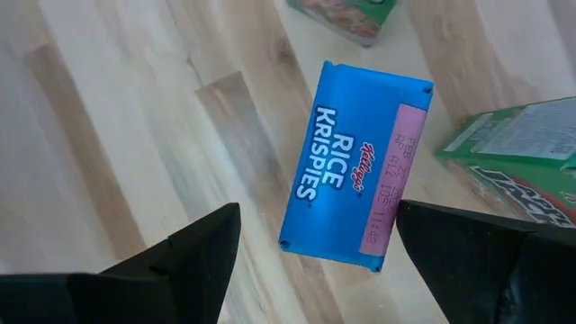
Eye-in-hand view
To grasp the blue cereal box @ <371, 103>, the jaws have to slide right.
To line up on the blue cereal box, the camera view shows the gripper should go up.
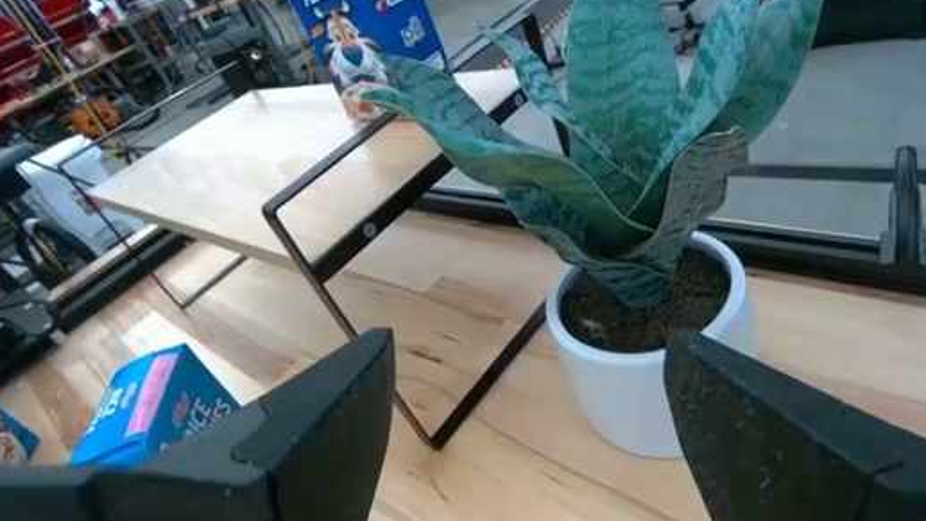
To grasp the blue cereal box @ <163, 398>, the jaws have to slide left.
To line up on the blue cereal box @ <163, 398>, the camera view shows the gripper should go down.
